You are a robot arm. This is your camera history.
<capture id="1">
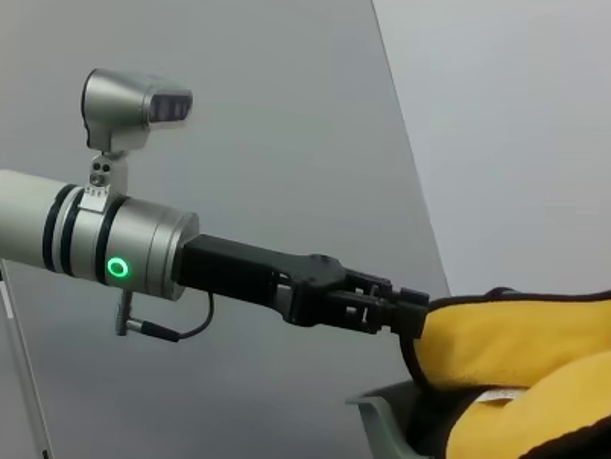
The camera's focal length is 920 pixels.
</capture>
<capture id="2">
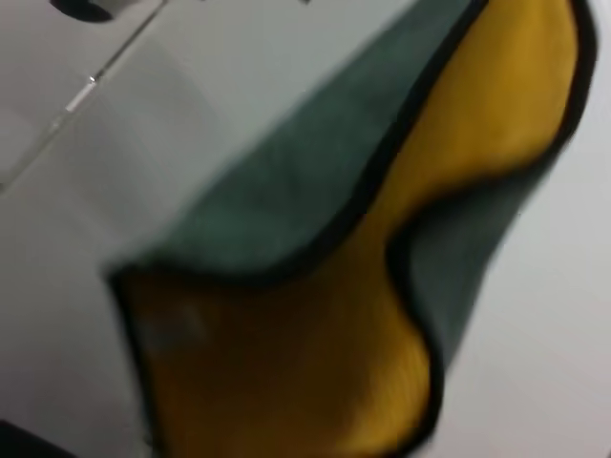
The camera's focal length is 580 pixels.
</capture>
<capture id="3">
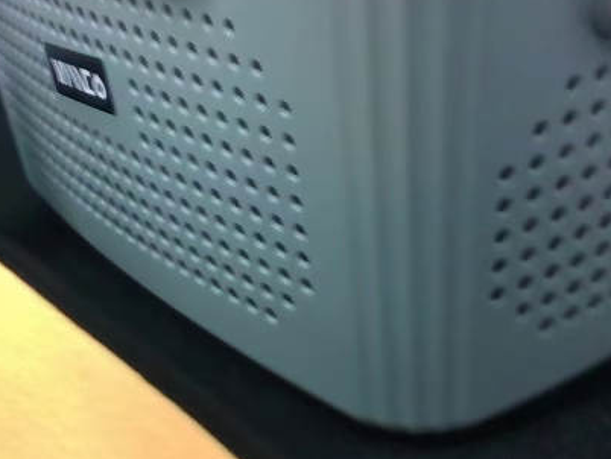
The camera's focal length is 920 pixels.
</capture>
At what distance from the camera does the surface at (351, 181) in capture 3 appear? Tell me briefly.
26.2 centimeters from the camera.
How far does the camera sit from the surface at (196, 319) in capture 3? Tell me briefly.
I'd say 37.3 centimeters.
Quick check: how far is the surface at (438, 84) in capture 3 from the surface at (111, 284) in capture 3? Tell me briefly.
My estimate is 22.5 centimeters.
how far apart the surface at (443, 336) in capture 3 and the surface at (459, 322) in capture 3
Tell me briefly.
About 0.7 centimeters.
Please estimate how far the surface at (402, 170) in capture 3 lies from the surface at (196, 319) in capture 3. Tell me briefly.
It comes to 15.0 centimeters.
